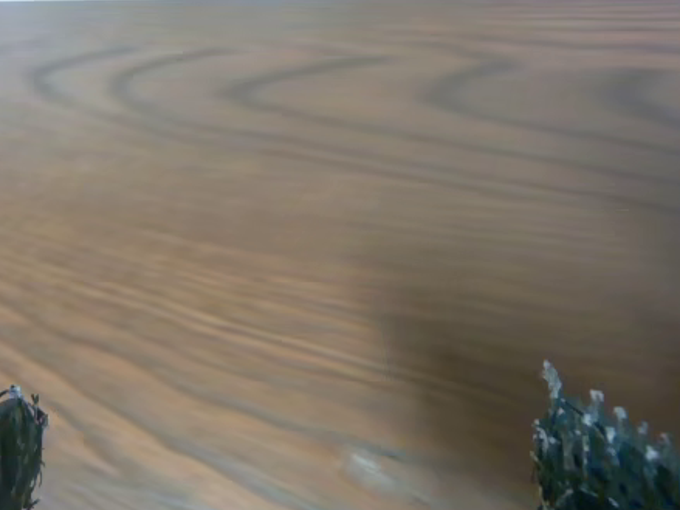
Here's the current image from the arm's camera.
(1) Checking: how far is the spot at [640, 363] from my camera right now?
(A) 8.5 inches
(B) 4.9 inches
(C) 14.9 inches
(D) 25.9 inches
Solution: A
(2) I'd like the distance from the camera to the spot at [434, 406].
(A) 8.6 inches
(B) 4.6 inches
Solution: A
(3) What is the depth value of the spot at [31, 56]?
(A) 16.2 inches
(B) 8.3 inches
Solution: A
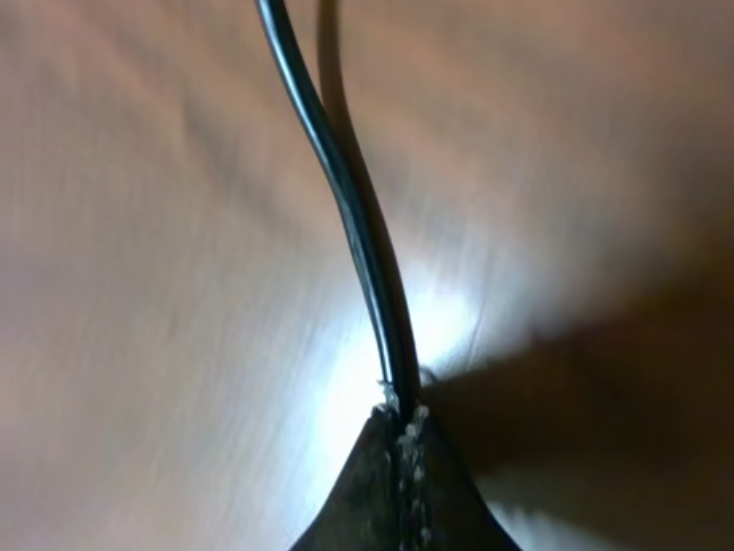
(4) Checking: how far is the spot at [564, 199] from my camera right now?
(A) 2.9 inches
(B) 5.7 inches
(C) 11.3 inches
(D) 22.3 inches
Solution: A
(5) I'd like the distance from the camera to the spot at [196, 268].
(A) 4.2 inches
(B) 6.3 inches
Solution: A
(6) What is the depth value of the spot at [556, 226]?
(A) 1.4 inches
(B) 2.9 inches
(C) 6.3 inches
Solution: B
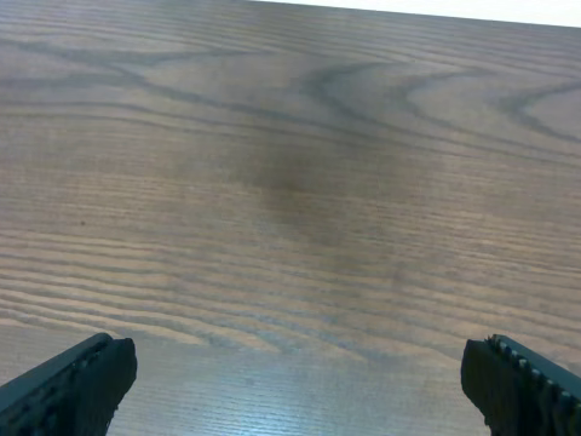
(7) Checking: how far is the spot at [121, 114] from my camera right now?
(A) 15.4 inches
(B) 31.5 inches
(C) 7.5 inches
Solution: A
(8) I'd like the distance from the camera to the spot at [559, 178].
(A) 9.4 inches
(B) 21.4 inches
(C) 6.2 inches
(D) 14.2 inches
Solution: D
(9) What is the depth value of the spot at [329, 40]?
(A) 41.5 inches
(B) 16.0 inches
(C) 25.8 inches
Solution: B
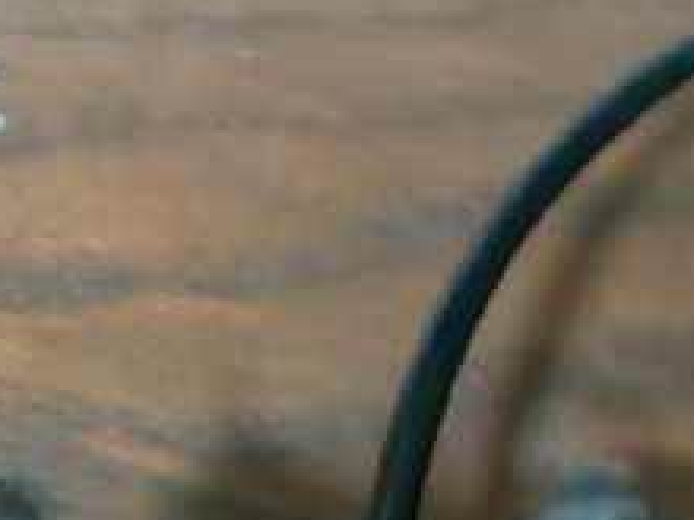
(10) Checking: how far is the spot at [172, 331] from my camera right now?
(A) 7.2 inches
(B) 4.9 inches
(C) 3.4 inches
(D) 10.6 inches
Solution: B
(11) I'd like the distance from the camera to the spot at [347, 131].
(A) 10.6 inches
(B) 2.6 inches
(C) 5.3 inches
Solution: C
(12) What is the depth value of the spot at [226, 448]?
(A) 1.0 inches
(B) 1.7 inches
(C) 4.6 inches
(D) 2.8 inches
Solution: C
